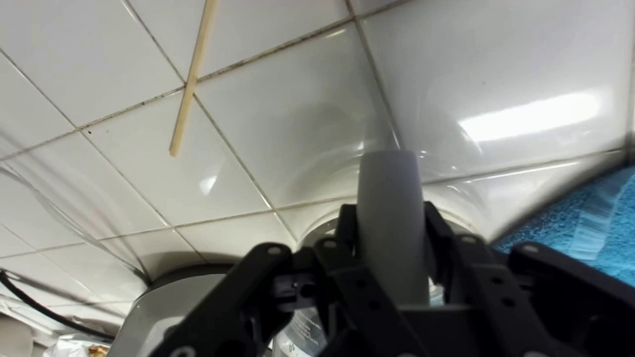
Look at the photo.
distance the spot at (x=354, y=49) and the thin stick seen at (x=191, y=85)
roughly 0.104 m
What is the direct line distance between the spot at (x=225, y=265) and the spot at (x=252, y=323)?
roughly 0.269 m
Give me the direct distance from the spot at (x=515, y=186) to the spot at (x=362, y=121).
roughly 0.101 m
